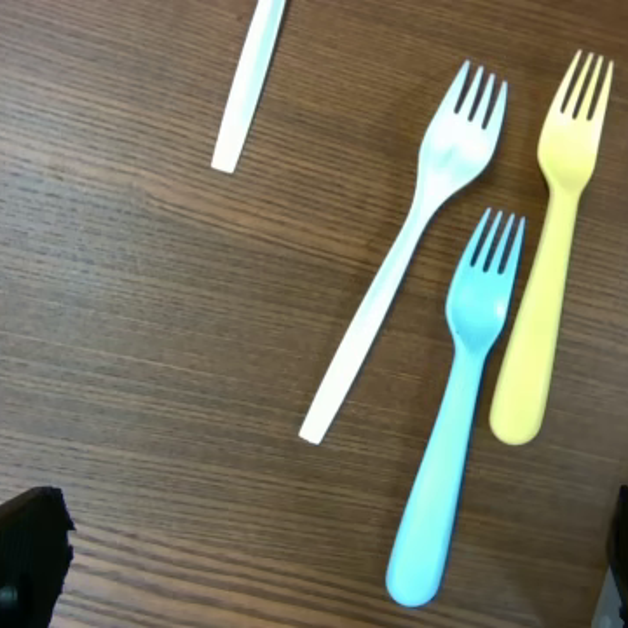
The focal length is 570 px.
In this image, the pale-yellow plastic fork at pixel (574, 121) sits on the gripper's right.
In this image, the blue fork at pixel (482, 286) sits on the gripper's right.
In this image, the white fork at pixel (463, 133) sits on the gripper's right.
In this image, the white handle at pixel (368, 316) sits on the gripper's right.
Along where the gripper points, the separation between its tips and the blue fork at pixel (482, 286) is 5.5 in.
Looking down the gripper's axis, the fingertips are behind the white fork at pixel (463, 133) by 6.2 in.
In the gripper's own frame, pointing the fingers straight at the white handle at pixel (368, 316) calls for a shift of 0.5 in to the right and 1.1 in down.
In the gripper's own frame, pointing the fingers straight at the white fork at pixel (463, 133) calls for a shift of 1.9 in to the right and 1.5 in up.
